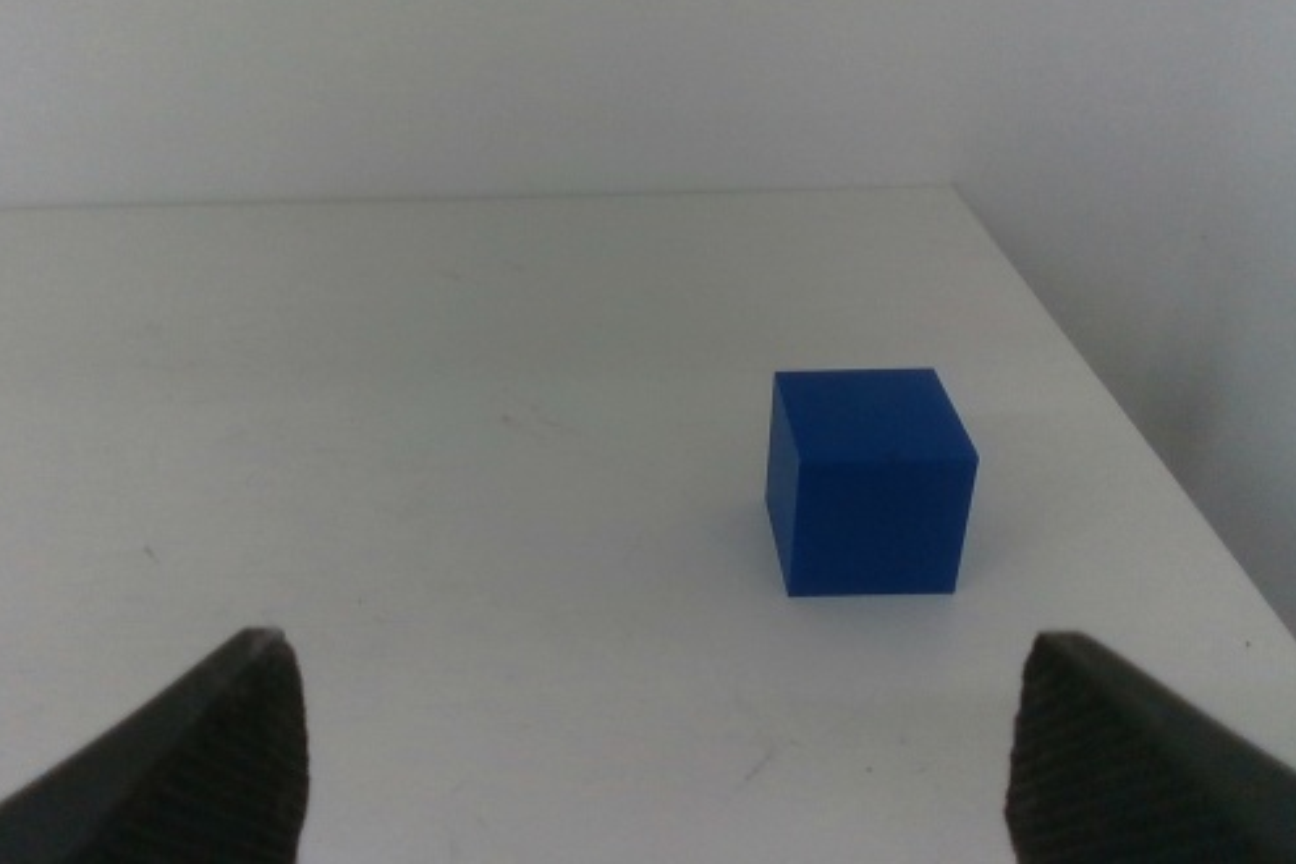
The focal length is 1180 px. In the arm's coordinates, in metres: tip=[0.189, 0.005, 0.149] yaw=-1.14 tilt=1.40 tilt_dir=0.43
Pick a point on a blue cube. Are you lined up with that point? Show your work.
Blue cube: pixel (870, 480)
Going straight down, the gripper lands: below the picture
Error right in the picture ≈ 0.071 m
Error up in the picture ≈ 0.196 m
Picture right, in the arm's axes = (cos(yaw), sin(yaw)) = (cos(-1.14), sin(-1.14)) = (0.418, -0.909)
Picture up, in the arm's axes = (-sin(yaw), cos(yaw)) = (0.909, 0.418)
Move = error right × picture right + error up × picture up = 0.071 × (0.418, -0.909) + 0.196 × (0.909, 0.418) = (0.208, 0.017) m
New position = tip + move = (0.189, 0.005) + (0.208, 0.017) = (0.397, 0.022) m
Distance to move = √(0.208² + 0.017²) = 0.209 m
Lined up (within 0.02 m)? 0.209 ≥ 0.02, so no
